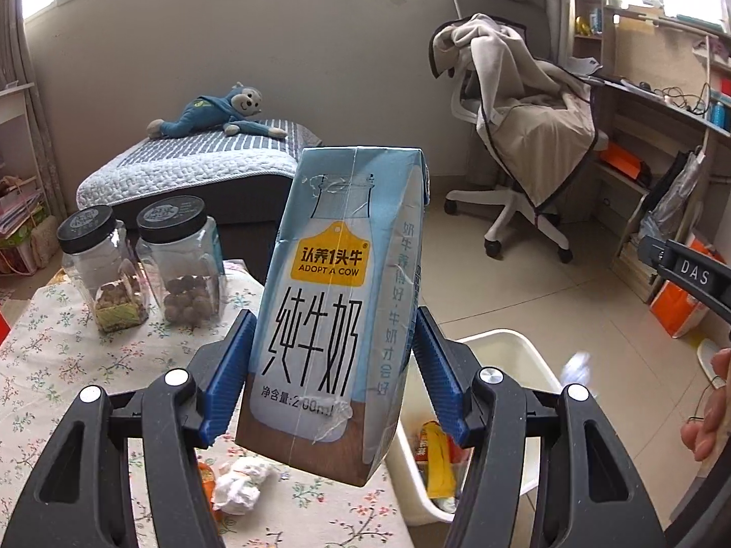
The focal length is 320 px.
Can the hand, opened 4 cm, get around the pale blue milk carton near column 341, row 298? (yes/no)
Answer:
No.
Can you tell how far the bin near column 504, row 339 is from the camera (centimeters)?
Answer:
About 37.7 cm.
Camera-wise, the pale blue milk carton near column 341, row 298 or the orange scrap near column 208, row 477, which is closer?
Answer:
The pale blue milk carton.
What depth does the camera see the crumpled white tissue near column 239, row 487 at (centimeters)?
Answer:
About 19.2 cm.
